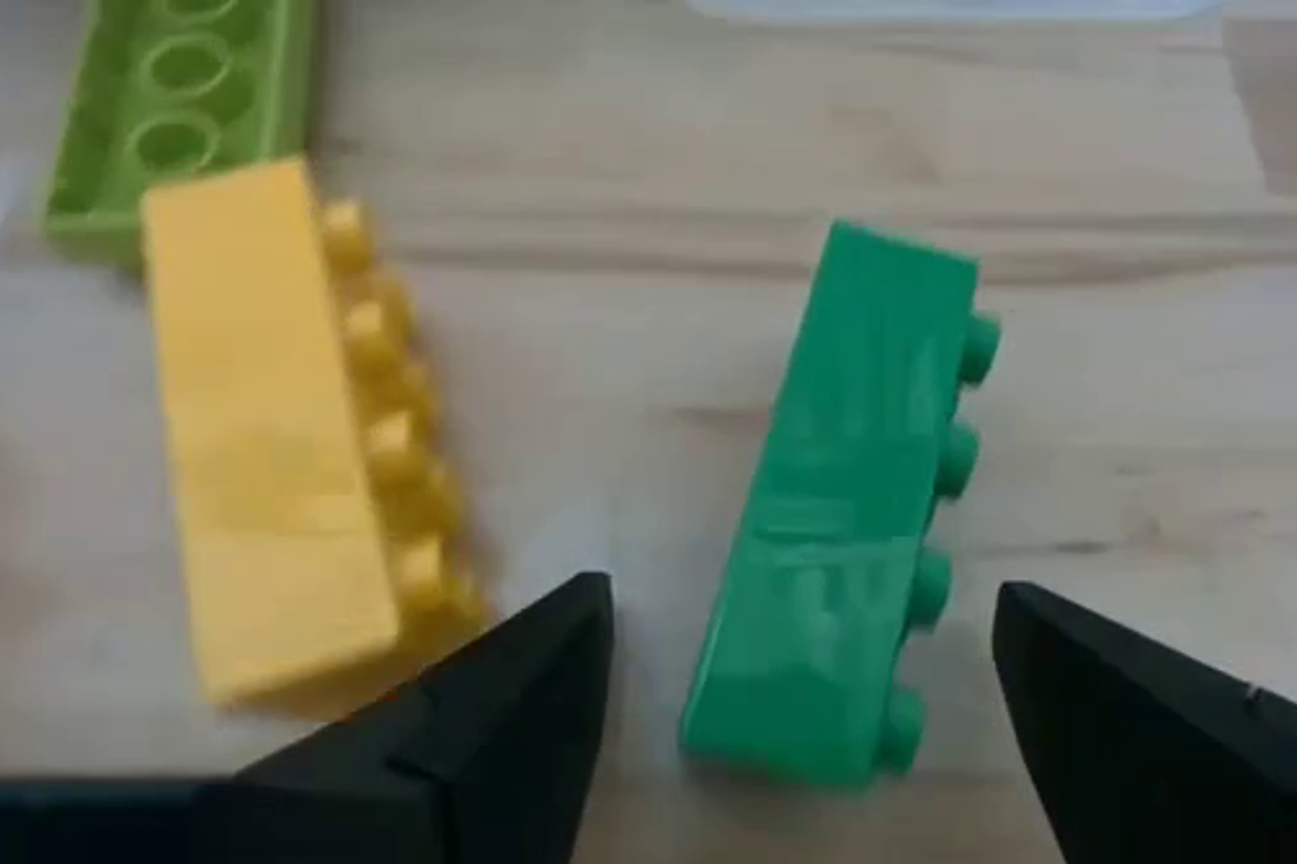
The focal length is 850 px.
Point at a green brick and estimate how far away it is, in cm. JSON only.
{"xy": [805, 713], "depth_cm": 8.4}
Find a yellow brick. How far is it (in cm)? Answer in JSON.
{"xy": [333, 604], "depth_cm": 8.5}
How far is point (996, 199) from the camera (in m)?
0.147
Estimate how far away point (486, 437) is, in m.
0.127
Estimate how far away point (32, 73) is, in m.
0.149
